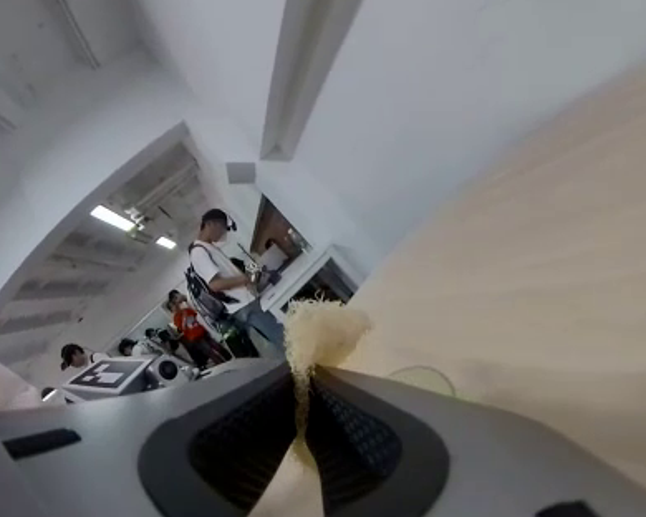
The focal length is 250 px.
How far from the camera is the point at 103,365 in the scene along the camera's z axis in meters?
0.17

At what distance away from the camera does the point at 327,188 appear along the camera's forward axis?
136.8 centimetres

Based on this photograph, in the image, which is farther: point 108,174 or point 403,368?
point 108,174

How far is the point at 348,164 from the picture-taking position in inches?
42.48

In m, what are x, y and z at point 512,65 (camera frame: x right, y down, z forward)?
(0.424, -0.406, 0.384)

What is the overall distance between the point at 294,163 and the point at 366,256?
71.2 centimetres

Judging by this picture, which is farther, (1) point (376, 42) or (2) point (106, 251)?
(2) point (106, 251)

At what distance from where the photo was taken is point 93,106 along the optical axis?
1.15 m

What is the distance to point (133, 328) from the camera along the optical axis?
420.4 centimetres

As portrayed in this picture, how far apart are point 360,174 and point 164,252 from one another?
16.516 ft

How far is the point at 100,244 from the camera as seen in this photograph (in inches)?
135.40

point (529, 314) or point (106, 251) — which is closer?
point (529, 314)

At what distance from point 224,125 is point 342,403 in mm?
1736

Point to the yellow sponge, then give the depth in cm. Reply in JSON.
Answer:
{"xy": [320, 335], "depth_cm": 11.3}

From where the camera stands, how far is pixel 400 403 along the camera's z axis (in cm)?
7.5

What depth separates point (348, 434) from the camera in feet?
0.26

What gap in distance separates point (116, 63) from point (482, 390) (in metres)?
2.52

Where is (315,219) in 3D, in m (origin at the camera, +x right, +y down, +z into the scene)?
(-0.043, -0.230, 1.472)
